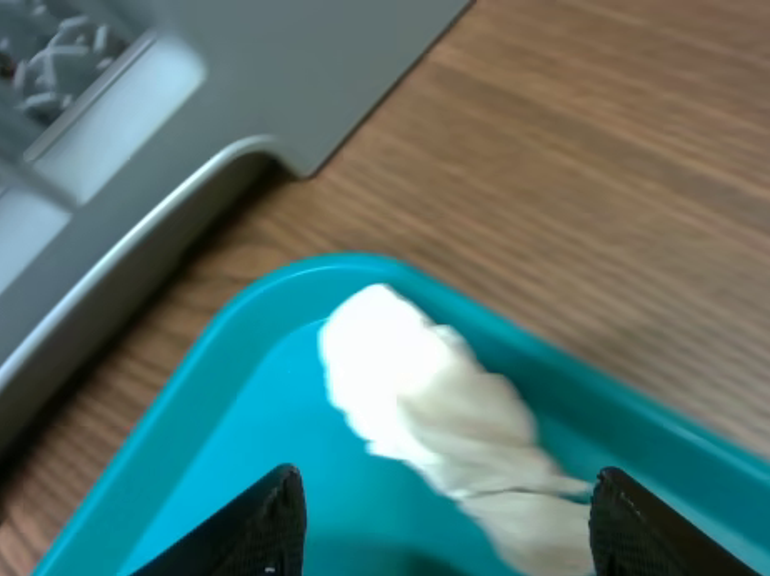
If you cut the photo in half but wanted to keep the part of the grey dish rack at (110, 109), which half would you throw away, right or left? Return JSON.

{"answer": "right"}

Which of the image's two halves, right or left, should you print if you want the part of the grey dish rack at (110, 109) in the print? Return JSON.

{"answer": "left"}

